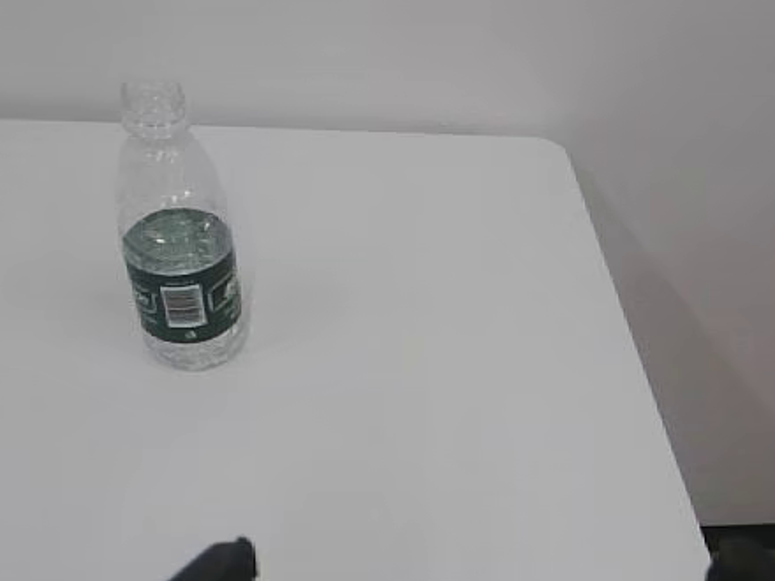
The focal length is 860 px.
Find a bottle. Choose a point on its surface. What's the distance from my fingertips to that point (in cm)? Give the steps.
Where the fingertips would meet: at (476, 570), depth ≈ 12.1 cm
Bottle: at (177, 245), depth ≈ 46.3 cm
Ahead = object depth - fingertip depth = 46.3 - 12.1 = 34.2 cm
Right of the fingertips ≈ -16.3 cm
Down from the fingertips ≈ -10.2 cm
Straight-line distance = √(ahead² + right² + down²) = √(34.2² + (-16.3)² + (-10.2)²) = 39.2 cm
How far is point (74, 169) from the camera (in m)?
0.653
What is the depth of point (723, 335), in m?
0.982
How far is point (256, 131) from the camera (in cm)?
71.8
